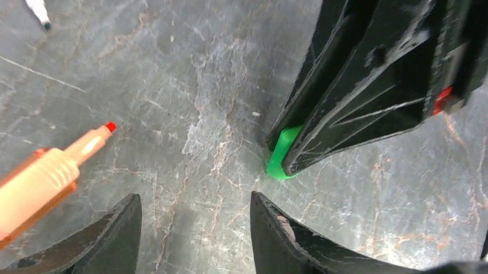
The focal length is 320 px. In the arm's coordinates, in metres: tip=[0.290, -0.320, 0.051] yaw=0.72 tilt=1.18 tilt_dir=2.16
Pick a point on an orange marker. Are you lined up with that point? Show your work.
Orange marker: pixel (36, 186)
Going straight down, the gripper lands at: (175, 210)
Error right in the image ≈ -0.072 m
Error up in the image ≈ 0.007 m
Image right, in the arm's axes = (cos(yaw), sin(yaw)) = (cos(0.72), sin(0.72)) = (0.752, 0.659)
Image up, in the arm's axes = (-sin(yaw), cos(yaw)) = (-0.659, 0.752)
Move = error right × image right + error up × image up = -0.072 × (0.752, 0.659) + 0.007 × (-0.659, 0.752) = (-0.059, -0.042) m
Goal = tip + move = (0.290, -0.320) + (-0.059, -0.042) = (0.231, -0.362) m
Distance to move = √((-0.059)² + (-0.042)²) = 0.072 m
Lined up (within 0.02 m)? 0.072 ≥ 0.02, so no
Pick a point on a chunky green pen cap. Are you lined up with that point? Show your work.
Chunky green pen cap: pixel (290, 133)
Going straight down, the gripper lands at: (175, 210)
Error right in the image ≈ 0.062 m
Error up in the image ≈ 0.044 m
Image right, in the arm's axes = (cos(yaw), sin(yaw)) = (cos(0.72), sin(0.72)) = (0.752, 0.659)
Image up, in the arm's axes = (-sin(yaw), cos(yaw)) = (-0.659, 0.752)
Move = error right × image right + error up × image up = 0.062 × (0.752, 0.659) + 0.044 × (-0.659, 0.752) = (0.018, 0.074) m
Goal = tip + move = (0.290, -0.320) + (0.018, 0.074) = (0.308, -0.246) m
Distance to move = √(0.018² + 0.074²) = 0.076 m
Lined up (within 0.02 m)? 0.076 ≥ 0.02, so no
